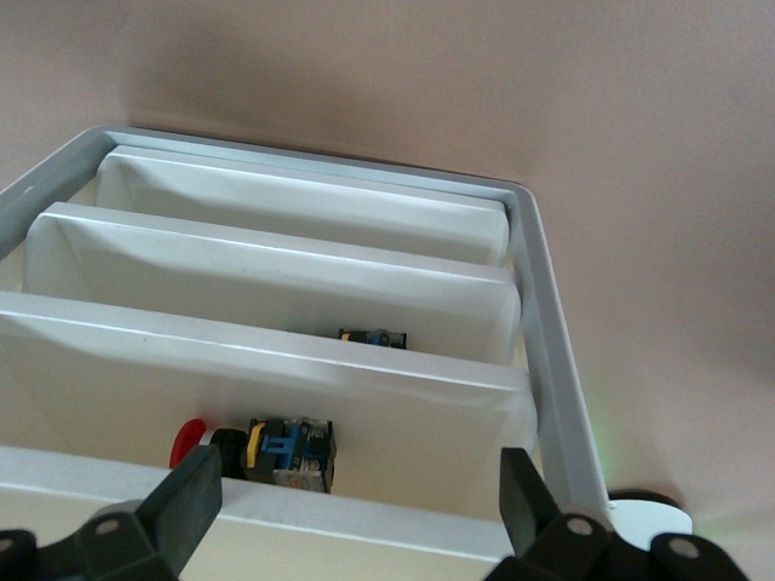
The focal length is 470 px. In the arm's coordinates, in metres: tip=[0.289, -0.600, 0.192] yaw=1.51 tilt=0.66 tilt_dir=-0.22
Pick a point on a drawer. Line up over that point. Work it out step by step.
Drawer: pixel (304, 515)
Going straight down, the gripper lands at: (361, 473)
Gap right in the picture ≈ -0.016 m
Gap up in the picture ≈ 0.000 m
Picture right, in the arm's axes = (cos(yaw), sin(yaw)) = (cos(1.51), sin(1.51)) = (0.061, 0.998)
Picture up, in the arm's axes = (-sin(yaw), cos(yaw)) = (-0.998, 0.061)
Move = gap right · picture right + gap up · picture up = -0.016 · (0.061, 0.998) + 0.000 · (-0.998, 0.061) = (-0.001, -0.016) m
Target = tip + move = (0.289, -0.600) + (-0.001, -0.016) = (0.288, -0.616) m
Length of the move = √((-0.001)² + (-0.016)²) = 0.016 m
Lined up before moving (within 0.02 m)? 0.016 < 0.02, so yes
